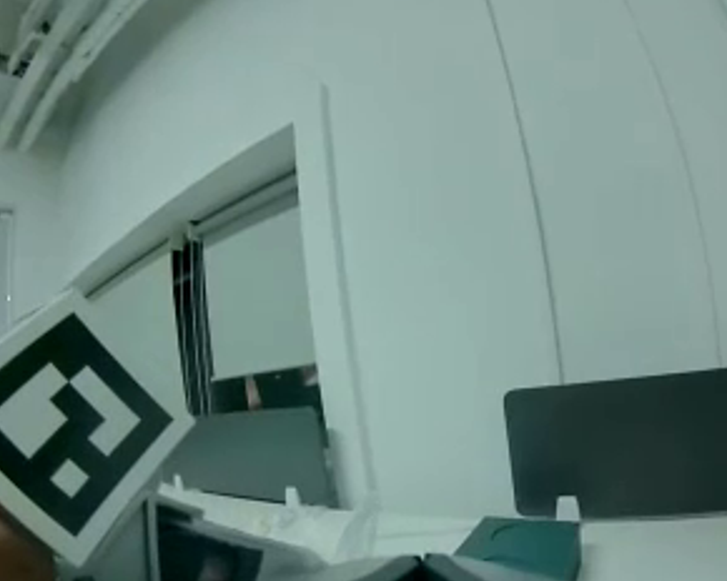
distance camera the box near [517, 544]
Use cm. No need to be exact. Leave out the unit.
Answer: 39
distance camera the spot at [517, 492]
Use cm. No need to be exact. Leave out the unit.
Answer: 55
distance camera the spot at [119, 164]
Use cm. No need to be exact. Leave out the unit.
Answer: 174
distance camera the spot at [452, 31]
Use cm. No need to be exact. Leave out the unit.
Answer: 86
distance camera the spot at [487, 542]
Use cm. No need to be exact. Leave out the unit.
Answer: 41
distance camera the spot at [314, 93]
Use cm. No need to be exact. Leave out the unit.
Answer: 104
